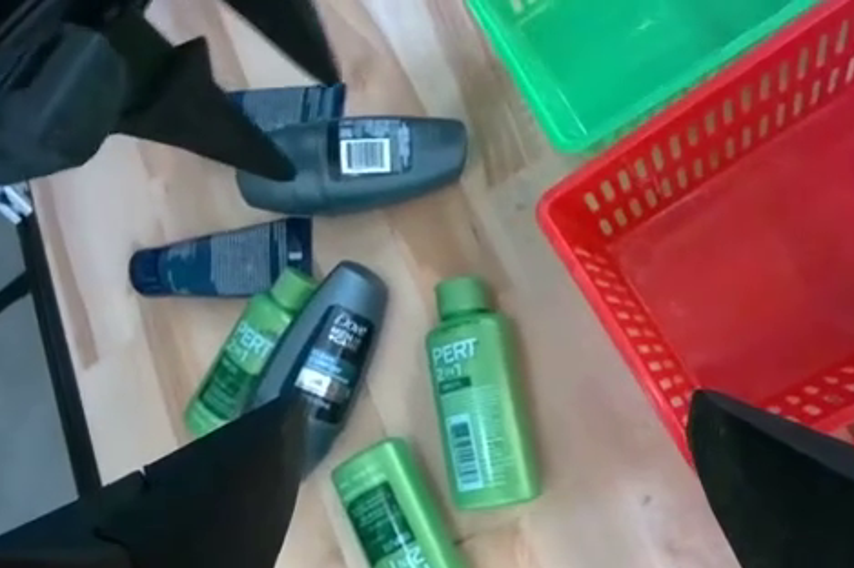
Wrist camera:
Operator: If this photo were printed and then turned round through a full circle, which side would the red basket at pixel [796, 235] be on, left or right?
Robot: Right.
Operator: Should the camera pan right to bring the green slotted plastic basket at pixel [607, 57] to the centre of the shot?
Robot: Yes.
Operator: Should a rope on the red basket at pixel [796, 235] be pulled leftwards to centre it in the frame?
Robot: Yes.
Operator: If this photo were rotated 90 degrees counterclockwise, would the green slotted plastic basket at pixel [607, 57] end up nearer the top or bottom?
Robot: Top.
